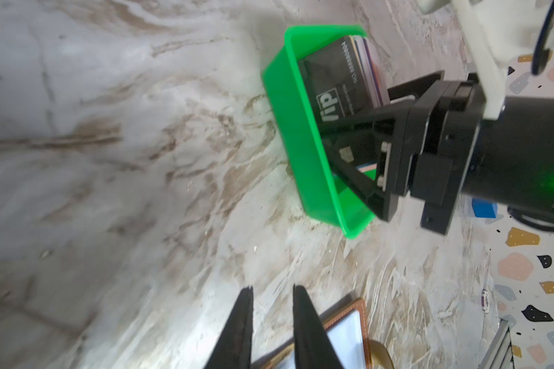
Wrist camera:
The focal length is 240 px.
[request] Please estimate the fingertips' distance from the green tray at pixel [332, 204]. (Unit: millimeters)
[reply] 77
